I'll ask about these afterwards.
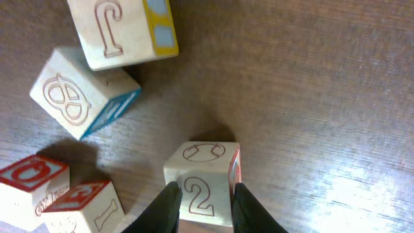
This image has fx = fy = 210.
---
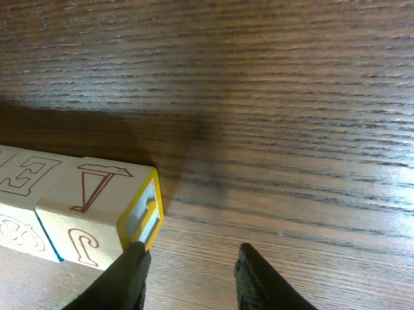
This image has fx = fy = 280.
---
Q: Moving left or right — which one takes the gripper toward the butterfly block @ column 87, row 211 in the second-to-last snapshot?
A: left
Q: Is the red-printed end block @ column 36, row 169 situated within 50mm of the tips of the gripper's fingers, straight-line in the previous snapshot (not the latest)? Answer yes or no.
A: no
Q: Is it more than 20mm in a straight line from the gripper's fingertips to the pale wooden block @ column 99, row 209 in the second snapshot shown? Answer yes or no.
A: yes
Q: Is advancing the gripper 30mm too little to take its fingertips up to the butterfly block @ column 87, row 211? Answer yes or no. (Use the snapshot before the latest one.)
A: no
